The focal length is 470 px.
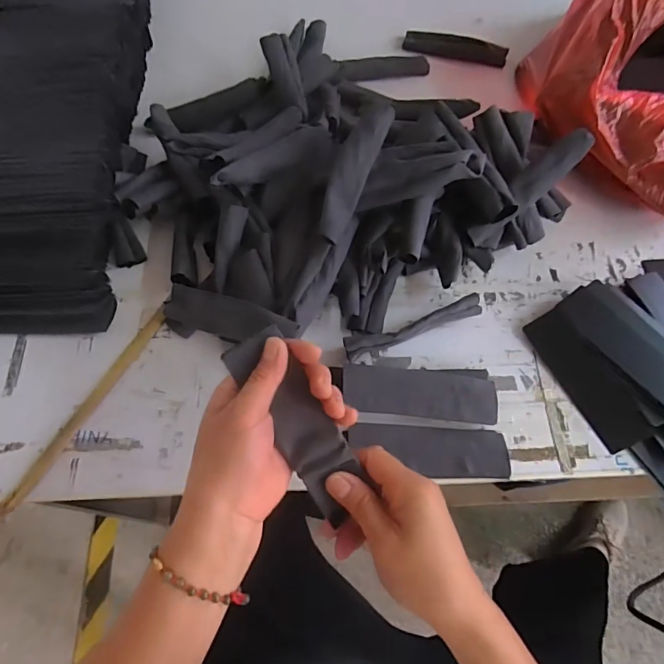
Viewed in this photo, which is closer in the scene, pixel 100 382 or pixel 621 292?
pixel 100 382

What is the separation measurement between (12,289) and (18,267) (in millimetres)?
26

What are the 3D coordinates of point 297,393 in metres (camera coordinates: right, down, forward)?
(-0.025, 0.044, 0.336)

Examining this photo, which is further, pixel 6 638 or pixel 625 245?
pixel 6 638

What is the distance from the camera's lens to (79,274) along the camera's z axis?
47.9cm

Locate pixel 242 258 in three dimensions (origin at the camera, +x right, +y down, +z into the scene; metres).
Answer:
(-0.092, -0.075, 0.481)

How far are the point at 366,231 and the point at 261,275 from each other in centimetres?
11.9

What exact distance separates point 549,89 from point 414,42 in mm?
217

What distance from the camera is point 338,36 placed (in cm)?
98.5

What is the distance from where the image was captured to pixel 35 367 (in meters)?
0.473

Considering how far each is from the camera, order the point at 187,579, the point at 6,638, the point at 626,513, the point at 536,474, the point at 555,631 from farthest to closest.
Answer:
the point at 626,513
the point at 6,638
the point at 555,631
the point at 536,474
the point at 187,579

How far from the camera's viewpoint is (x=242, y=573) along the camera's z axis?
319 millimetres

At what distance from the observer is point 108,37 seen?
546 mm

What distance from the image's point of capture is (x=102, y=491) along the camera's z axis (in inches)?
16.71

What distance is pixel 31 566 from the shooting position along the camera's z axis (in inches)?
42.61

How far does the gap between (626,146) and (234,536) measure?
556 millimetres

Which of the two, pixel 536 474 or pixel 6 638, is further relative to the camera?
pixel 6 638

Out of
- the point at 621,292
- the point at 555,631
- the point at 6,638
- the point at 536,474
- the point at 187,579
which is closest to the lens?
the point at 187,579

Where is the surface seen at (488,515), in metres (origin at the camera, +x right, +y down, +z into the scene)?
(0.399, 0.468, 1.197)

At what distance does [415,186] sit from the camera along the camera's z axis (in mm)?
471

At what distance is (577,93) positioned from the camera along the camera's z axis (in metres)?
0.533

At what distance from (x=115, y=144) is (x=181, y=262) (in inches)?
6.18

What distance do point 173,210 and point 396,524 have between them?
0.393 meters
